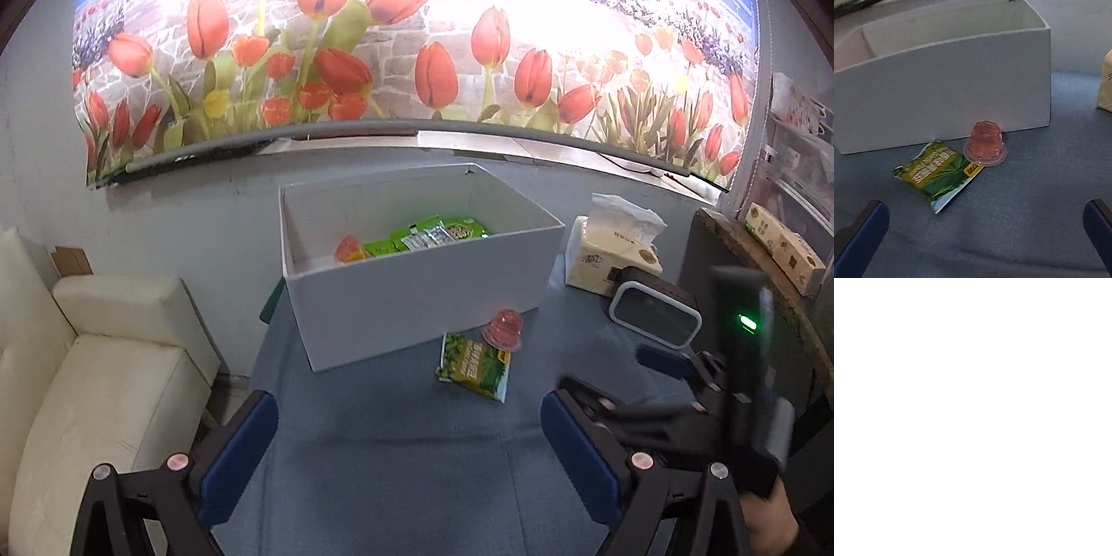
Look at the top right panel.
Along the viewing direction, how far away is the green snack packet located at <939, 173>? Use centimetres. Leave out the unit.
22.9
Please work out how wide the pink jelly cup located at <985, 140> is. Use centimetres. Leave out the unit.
4.2
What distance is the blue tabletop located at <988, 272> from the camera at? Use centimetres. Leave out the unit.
16.7
